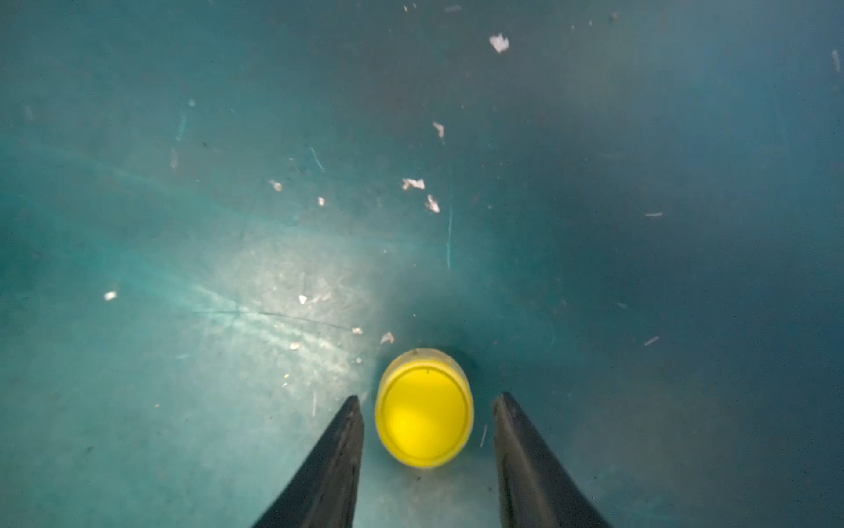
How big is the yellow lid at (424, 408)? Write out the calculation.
True size ≈ 3.2 cm
Opposite edges: (375, 408), (473, 408)
Size in pixels = 473 - 375 = 98 px
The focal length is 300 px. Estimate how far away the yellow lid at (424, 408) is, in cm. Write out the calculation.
Distance from the camera = focal length × true size / size in pixels = 300 × 3.2 / 98 = 9.8 cm
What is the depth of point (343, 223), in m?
0.110
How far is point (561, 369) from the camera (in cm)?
10.9
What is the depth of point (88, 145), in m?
0.110
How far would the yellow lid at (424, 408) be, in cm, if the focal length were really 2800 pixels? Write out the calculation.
Distance from the camera = focal length × true size / size in pixels = 2800 × 3.2 / 98 = 91.4 cm
